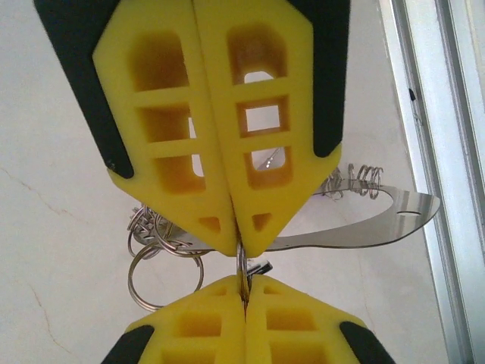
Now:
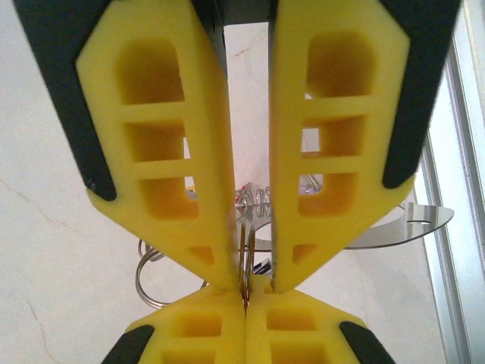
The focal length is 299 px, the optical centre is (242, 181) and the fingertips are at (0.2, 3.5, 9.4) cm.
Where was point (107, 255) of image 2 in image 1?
[107, 243]
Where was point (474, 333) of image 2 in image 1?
[474, 319]
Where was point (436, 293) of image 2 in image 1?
[437, 282]
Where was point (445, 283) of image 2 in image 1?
[445, 271]
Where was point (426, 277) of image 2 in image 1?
[427, 267]
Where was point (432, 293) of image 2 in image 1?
[432, 280]
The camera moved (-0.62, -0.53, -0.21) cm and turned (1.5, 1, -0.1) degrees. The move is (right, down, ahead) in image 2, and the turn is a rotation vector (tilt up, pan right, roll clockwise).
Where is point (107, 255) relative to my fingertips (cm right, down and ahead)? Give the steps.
Match in image 1: (107, 243)
Lens distortion: small
Corrected for the turn = (107, 243) rotated by (-1.5, -1, 0.1) degrees = (100, 252)
Parallax in x = 100 − 107 = -7 px, too small to triangulate
Estimated depth ≈ 31.4 cm
Right of the camera ≈ -14.4 cm
Down from the camera ≈ 7.9 cm
Offset = (right, down, depth) − fingertips = (-14.4, 7.9, 31.4) − (0.2, 3.5, 9.4) = (-14.6, 4.4, 22.0) cm
Between the fingers? no
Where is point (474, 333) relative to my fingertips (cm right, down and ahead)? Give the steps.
Match in image 1: (474, 319)
Lens distortion: small
Corrected for the turn = (474, 319) rotated by (-1.5, -1, 0.1) degrees = (468, 327)
Parallax in x = 468 − 474 = -6 px, too small to triangulate
Estimated depth ≈ 24.4 cm
Right of the camera ≈ 19.1 cm
Down from the camera ≈ 12.5 cm
Offset = (right, down, depth) − fingertips = (19.1, 12.5, 24.4) − (0.2, 3.5, 9.4) = (18.9, 9.0, 15.0) cm
Between the fingers? no
